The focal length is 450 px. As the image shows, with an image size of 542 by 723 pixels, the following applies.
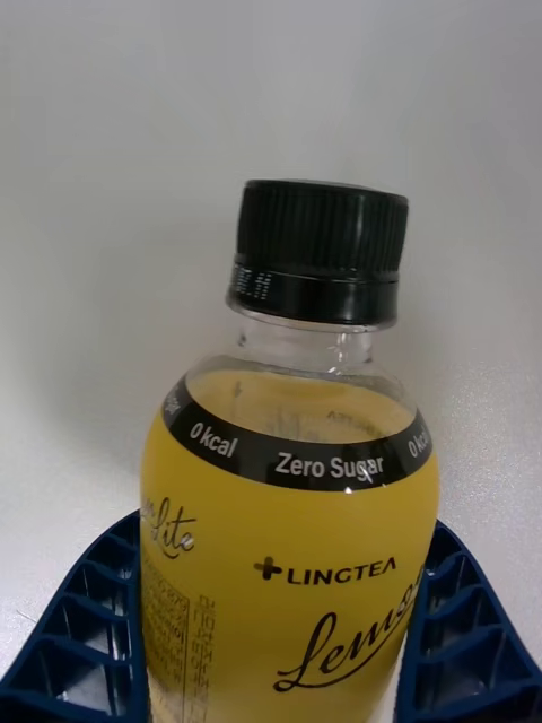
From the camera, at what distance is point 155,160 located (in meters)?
0.114

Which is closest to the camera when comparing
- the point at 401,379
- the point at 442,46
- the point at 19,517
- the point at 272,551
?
the point at 272,551

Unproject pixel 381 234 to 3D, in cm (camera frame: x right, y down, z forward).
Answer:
(2.0, -2.3, 7.8)

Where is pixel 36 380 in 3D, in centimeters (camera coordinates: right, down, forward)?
(-7.3, 0.5, 14.0)

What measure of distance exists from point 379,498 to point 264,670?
0.127 feet

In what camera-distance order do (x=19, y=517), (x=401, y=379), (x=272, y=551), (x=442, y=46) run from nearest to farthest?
(x=272, y=551)
(x=442, y=46)
(x=401, y=379)
(x=19, y=517)

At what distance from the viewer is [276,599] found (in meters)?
0.075

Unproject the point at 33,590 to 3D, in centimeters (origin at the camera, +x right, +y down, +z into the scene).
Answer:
(-9.1, 8.8, 17.0)

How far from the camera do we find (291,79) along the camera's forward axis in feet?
0.340

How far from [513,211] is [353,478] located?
0.077 m

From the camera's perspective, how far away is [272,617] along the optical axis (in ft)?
0.251

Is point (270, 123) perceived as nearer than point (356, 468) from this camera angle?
No

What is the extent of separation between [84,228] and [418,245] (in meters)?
0.090

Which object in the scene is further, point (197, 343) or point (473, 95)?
point (197, 343)

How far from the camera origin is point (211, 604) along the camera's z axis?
79 mm

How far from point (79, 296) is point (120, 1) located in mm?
74

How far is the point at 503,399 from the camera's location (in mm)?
120

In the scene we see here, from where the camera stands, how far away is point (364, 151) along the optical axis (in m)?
0.106

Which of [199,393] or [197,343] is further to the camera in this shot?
[197,343]

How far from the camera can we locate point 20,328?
0.135 m

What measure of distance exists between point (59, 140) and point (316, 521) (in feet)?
0.375

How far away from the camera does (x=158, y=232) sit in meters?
0.120

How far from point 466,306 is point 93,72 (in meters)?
0.111
